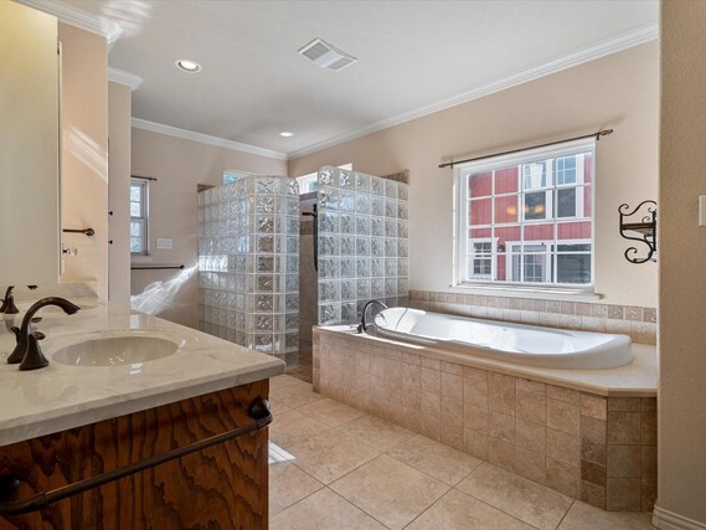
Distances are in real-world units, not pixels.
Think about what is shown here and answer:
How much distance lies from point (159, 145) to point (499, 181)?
3.45m

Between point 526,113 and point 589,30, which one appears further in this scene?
point 526,113

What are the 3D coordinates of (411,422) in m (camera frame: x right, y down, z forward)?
(0.35, 0.96, 2.33)

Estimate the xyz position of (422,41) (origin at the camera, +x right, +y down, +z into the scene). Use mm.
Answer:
(460, -1484, 2527)

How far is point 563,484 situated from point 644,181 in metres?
1.89

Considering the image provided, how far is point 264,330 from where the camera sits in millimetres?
3450

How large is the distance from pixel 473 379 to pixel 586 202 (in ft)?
5.35

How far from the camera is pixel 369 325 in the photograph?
2931 millimetres

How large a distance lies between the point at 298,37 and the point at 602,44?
6.60 ft

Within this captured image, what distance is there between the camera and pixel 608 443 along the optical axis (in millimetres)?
1613

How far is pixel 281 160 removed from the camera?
511 cm

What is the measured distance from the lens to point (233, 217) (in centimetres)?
368

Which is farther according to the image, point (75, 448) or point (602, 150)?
point (602, 150)

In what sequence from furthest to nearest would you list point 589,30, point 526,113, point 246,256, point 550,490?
1. point 246,256
2. point 526,113
3. point 589,30
4. point 550,490

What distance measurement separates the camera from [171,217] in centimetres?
408

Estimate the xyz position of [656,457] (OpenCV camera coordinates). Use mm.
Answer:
(1259, 797, 1586)

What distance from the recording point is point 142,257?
12.7 feet

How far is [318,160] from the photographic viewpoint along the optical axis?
15.5 ft

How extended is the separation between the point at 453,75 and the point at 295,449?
2868 mm

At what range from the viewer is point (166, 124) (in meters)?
4.01

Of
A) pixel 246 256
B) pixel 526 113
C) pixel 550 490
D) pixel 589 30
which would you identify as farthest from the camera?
pixel 246 256

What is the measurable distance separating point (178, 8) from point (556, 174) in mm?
2782

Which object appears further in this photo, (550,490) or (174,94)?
(174,94)
